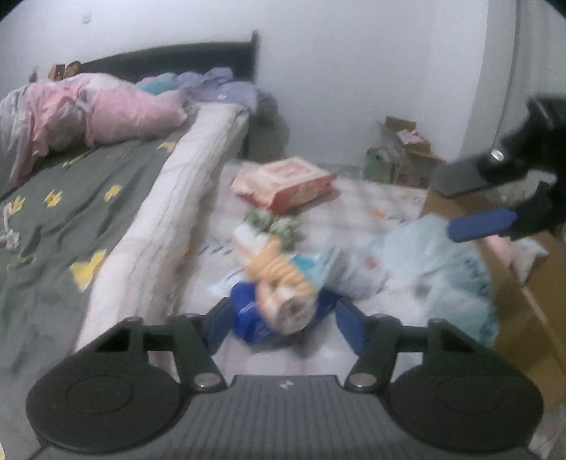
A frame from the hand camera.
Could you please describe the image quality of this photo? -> The photo is evenly lit but somewhat soft and hazy, with little fine detail.
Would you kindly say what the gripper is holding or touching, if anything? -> It doesn't appear to be holding anything.
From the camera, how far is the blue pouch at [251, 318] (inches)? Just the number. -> 9.5
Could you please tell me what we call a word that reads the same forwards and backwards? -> A palindrome.
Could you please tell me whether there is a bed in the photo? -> Yes, on the left.
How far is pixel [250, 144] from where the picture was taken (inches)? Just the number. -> 73.9
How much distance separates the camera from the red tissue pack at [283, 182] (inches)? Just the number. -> 18.4
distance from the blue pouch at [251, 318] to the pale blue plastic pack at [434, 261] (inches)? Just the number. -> 7.4
